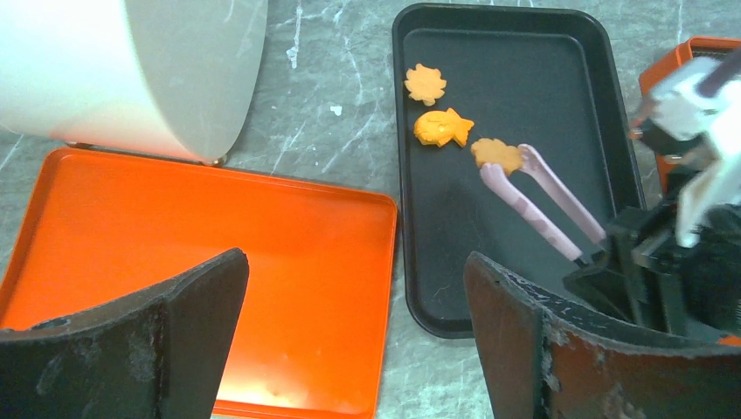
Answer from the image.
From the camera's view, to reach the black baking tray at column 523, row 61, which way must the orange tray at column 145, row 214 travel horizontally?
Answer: right
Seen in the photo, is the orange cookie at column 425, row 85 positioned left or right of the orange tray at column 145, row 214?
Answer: right
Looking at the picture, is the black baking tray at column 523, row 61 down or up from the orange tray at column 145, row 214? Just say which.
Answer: up
